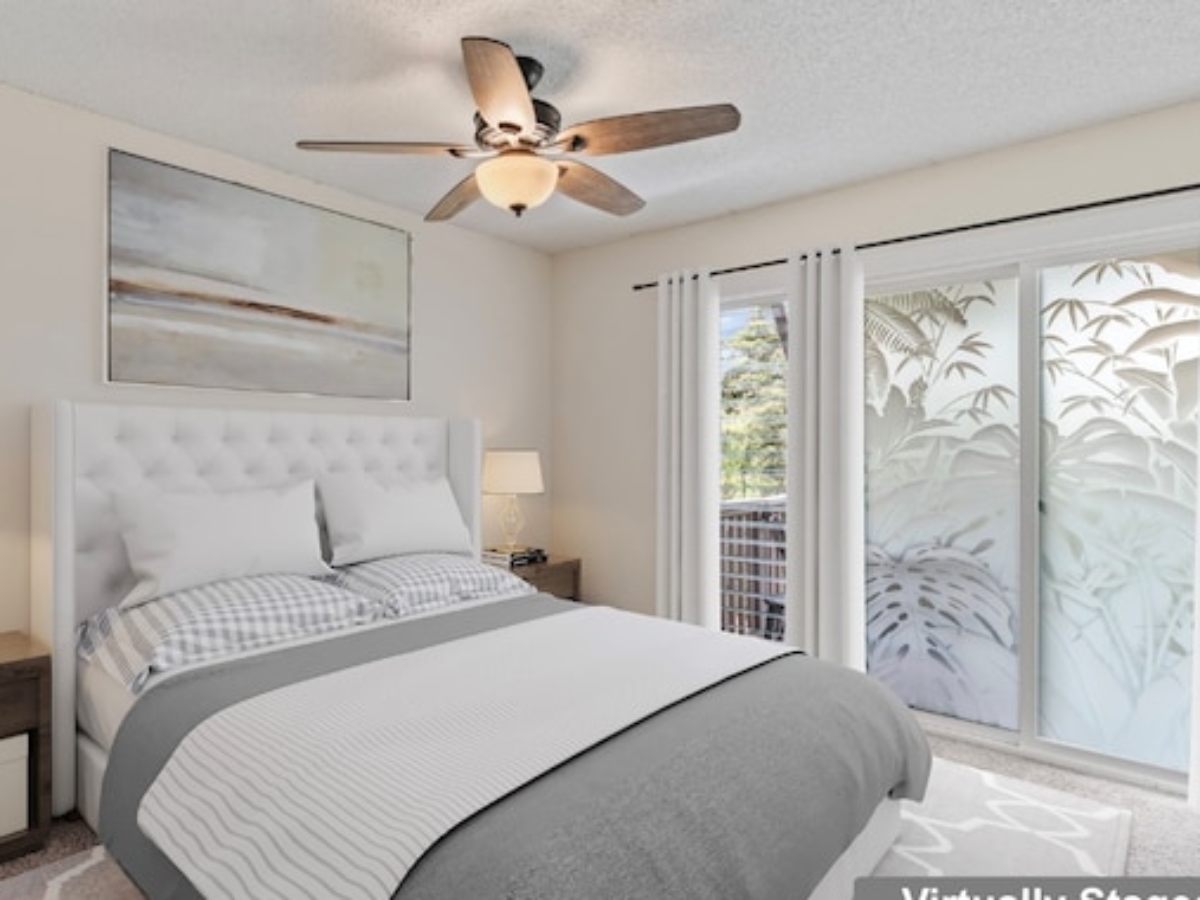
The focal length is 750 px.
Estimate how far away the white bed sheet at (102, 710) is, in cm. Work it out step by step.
Opposite edges: (114, 677), (84, 734)
Actual size ≈ 19.8 cm
Size in the image = √((114 − 84)² + (734 − 677)²) = 64 px
Distance = focal length × actual size ÷ size in the image = 750 × 19.8 ÷ 64 = 232.0 cm
